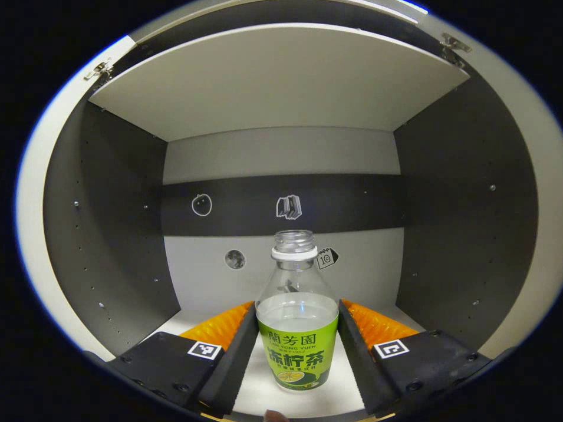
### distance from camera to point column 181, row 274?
~34 cm

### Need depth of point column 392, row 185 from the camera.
~32 cm

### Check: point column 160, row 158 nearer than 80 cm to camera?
yes

